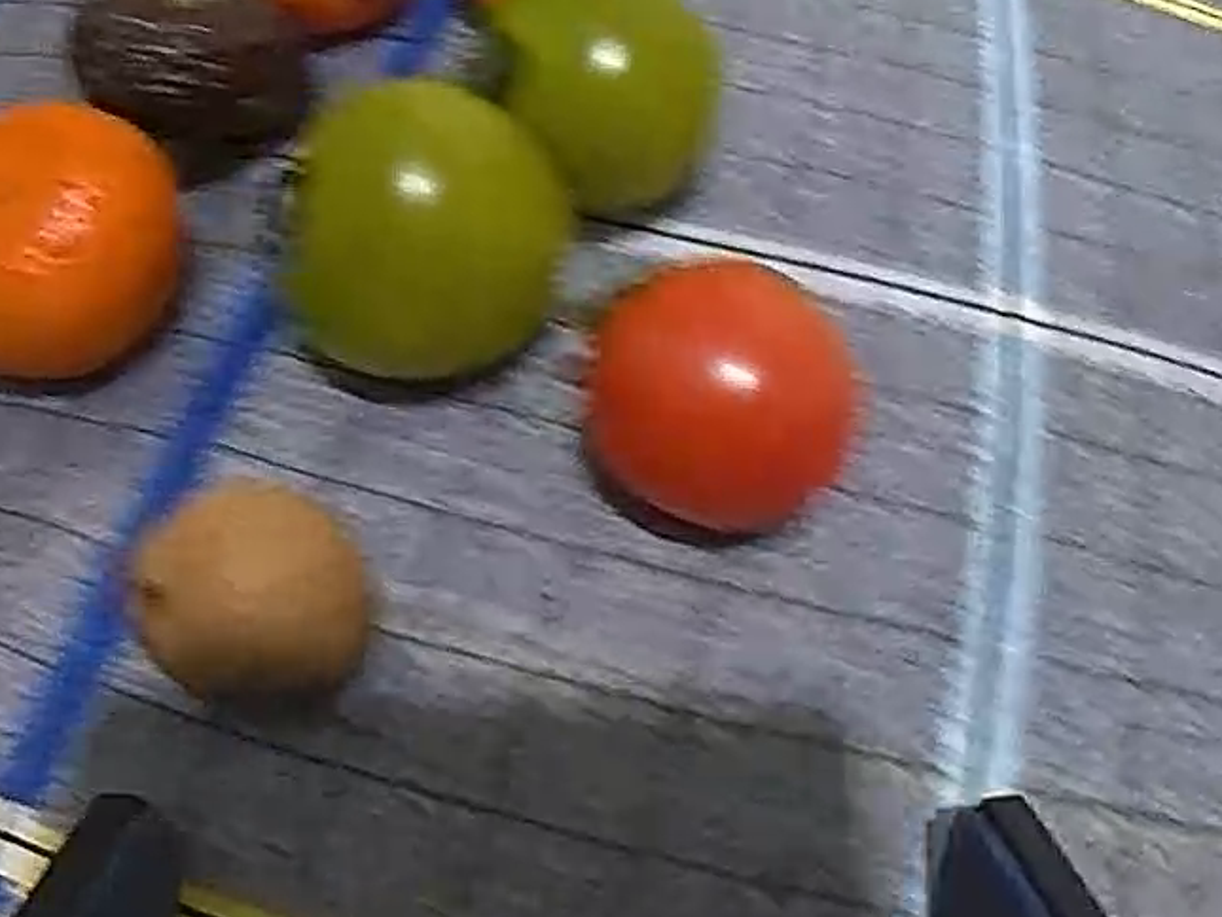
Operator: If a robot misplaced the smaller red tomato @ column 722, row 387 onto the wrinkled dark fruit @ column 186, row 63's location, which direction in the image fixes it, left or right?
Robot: right
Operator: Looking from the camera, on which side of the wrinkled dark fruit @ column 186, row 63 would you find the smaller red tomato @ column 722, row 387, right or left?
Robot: right
